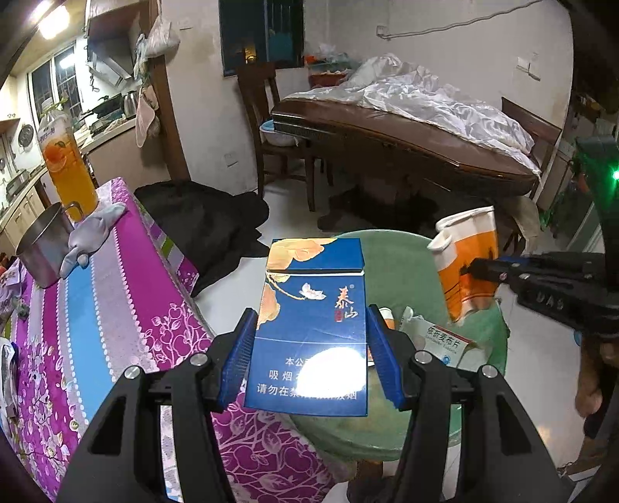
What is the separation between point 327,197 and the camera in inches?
64.11

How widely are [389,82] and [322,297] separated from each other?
4.234ft

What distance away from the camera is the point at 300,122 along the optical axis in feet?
2.111

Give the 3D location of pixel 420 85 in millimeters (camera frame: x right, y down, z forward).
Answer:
(626, -980, 1002)

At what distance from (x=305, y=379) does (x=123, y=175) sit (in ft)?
5.500

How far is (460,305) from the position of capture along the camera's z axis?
0.164m

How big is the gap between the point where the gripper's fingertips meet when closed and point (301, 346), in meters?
0.026

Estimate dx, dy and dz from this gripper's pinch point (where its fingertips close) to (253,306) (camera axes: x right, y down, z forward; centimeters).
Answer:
(-26.8, 20.2, 93.1)

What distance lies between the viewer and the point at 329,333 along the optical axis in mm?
109

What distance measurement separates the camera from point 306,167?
1297 mm

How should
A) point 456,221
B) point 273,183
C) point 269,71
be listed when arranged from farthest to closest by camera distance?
point 273,183 → point 269,71 → point 456,221

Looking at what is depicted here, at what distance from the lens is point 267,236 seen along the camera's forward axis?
4.537 ft

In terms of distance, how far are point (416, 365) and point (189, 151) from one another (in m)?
1.514

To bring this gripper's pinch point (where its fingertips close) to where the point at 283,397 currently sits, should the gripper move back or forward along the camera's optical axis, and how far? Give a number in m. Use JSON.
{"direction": "back", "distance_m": 0.039}

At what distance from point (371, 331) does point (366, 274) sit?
21.9 cm

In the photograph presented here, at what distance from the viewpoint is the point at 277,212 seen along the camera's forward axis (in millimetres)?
1536

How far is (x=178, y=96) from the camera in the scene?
92.9 cm

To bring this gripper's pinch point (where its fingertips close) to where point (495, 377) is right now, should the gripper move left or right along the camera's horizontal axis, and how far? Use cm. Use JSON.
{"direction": "right", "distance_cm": 6.3}

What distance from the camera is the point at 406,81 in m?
1.027

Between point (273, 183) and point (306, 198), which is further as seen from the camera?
point (273, 183)

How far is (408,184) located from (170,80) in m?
1.286

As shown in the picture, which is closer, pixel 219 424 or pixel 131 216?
pixel 219 424

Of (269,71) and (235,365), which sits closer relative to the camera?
(235,365)

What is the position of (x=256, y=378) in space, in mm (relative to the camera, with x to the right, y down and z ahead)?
(-26, 57, 97)

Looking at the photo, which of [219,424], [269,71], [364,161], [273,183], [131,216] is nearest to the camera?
[219,424]

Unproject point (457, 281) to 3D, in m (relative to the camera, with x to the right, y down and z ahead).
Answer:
(0.112, 0.020, 0.157)

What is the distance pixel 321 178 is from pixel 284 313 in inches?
70.64
